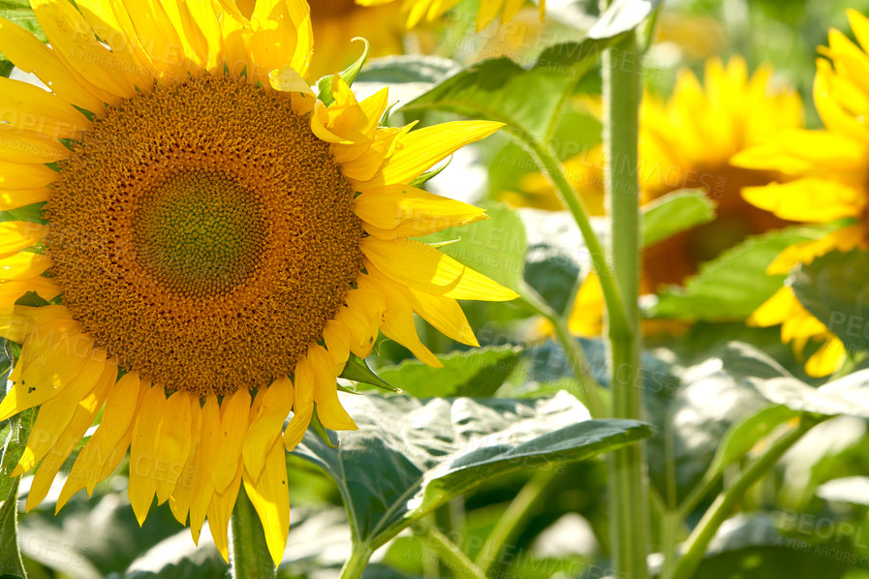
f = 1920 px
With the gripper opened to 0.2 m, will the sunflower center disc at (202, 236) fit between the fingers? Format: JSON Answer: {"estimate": true}
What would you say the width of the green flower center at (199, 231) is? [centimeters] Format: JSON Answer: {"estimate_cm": 4.8}
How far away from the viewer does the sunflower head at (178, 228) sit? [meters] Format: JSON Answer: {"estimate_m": 0.697}
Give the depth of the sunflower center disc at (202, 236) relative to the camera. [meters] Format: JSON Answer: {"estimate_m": 0.698}
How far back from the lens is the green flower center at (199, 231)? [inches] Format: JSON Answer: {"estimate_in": 27.4}
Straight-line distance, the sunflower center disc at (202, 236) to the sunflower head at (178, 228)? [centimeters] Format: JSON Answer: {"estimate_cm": 0.9}
